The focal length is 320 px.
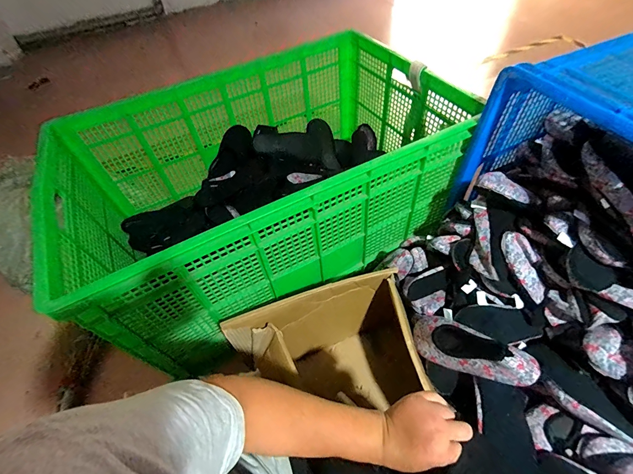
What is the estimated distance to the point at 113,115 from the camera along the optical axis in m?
0.90

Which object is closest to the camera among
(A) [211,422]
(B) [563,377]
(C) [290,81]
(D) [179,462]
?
(D) [179,462]

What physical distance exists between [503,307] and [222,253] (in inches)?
25.65

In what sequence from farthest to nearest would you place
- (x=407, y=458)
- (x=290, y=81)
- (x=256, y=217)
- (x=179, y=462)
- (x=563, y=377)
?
1. (x=290, y=81)
2. (x=563, y=377)
3. (x=256, y=217)
4. (x=407, y=458)
5. (x=179, y=462)

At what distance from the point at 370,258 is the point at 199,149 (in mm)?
700

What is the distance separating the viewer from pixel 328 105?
49.22 inches

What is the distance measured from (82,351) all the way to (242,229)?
771 mm

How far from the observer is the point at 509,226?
769 millimetres

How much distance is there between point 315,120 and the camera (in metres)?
1.23

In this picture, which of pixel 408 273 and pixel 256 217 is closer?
pixel 256 217

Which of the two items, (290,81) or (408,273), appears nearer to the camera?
(408,273)

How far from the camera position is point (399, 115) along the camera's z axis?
1.17 metres

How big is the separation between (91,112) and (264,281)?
0.66m

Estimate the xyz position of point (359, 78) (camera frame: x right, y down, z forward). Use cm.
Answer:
(16.2, -60.0, 120.8)

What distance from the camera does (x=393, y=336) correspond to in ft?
3.02

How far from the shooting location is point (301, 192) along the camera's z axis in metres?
0.63

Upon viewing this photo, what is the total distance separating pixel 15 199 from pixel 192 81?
0.80m

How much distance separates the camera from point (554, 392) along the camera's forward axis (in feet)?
1.86

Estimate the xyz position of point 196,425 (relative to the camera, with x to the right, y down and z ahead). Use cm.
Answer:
(-10.9, 17.2, 28.9)

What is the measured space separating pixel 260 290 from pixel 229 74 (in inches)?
27.01

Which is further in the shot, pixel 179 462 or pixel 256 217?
pixel 256 217

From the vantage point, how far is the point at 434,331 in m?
0.69

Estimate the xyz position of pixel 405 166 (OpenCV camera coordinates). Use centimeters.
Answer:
(20.9, -16.5, 74.9)
